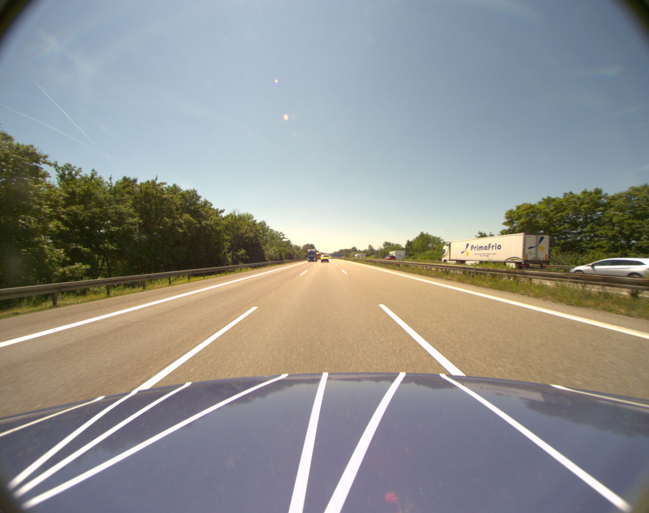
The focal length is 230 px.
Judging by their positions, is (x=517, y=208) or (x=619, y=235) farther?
(x=517, y=208)

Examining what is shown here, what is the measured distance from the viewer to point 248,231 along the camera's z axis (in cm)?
3791

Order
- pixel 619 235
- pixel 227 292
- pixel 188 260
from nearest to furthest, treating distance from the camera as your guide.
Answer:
1. pixel 227 292
2. pixel 188 260
3. pixel 619 235

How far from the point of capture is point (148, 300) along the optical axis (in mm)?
9291

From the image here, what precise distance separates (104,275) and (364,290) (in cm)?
1801

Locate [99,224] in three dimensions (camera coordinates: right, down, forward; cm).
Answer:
(-1466, -220, 1473)

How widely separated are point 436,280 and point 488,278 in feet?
9.52

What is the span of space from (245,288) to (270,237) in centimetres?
6125

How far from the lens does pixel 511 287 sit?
9.62 m

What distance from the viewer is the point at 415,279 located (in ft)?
48.1

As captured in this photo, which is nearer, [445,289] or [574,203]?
[445,289]

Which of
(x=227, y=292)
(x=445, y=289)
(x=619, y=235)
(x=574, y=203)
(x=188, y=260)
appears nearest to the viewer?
(x=445, y=289)

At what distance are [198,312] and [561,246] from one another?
29219 mm

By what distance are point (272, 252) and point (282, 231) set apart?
1832cm

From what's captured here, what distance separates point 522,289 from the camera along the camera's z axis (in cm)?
902

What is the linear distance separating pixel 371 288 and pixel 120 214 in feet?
59.8

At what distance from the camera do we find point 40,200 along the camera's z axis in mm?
11059

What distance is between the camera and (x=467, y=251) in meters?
32.1

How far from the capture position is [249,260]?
3671 centimetres

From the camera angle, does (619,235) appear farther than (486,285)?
Yes

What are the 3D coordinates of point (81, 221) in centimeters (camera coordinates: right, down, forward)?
(-1457, -226, 1358)

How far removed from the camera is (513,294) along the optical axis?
341 inches

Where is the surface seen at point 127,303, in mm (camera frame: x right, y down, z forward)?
(-7674, 1718, 8827)
